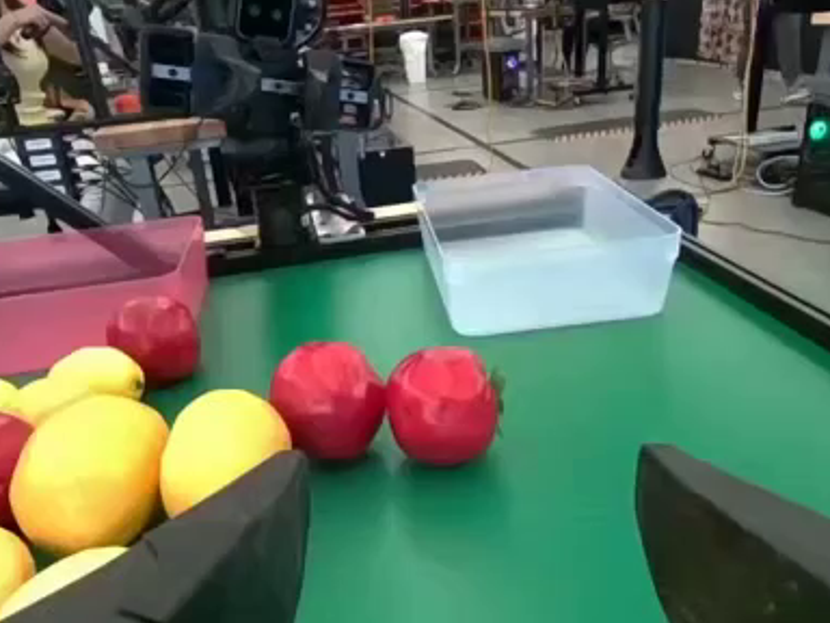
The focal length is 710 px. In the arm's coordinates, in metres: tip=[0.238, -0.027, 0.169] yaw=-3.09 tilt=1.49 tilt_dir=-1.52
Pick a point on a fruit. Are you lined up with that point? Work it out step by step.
Fruit: pixel (230, 435)
Going straight down, the gripper lands: below the picture
Error right in the picture ≈ -0.103 m
Error up in the picture ≈ 0.215 m
Picture right, in the arm's axes = (cos(yaw), sin(yaw)) = (cos(-3.09), sin(-3.09)) = (-0.999, -0.052)
Picture up, in the arm's axes = (-sin(yaw), cos(yaw)) = (0.052, -0.999)
Move = error right · picture right + error up · picture up = -0.103 · (-0.999, -0.052) + 0.215 · (0.052, -0.999) = (0.114, -0.209) m
Target = tip + move = (0.238, -0.027) + (0.114, -0.209) = (0.352, -0.236) m
Length of the move = √(0.114² + (-0.209)²) = 0.238 m
Lined up (within 0.02 m)? 0.238 ≥ 0.02, so no
